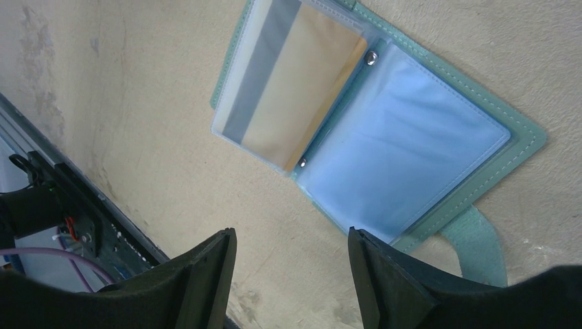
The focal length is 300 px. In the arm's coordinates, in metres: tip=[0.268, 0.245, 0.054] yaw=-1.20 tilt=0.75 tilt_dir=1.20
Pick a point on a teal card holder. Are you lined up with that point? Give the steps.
Teal card holder: pixel (412, 157)
Where the gripper would land if it went straight down: (325, 216)
Error right in the image ≈ 0.045 m
Error up in the image ≈ 0.041 m
Image right, in the arm's axes = (cos(yaw), sin(yaw)) = (cos(-1.20), sin(-1.20)) = (0.362, -0.932)
Image up, in the arm's axes = (-sin(yaw), cos(yaw)) = (0.932, 0.362)
Move = error right · image right + error up · image up = 0.045 · (0.362, -0.932) + 0.041 · (0.932, 0.362) = (0.055, -0.027) m
New position = tip + move = (0.268, 0.245) + (0.055, -0.027) = (0.323, 0.218) m
Distance to move = √(0.055² + (-0.027)²) = 0.061 m
Lined up (within 0.02 m)? 0.061 ≥ 0.02, so no
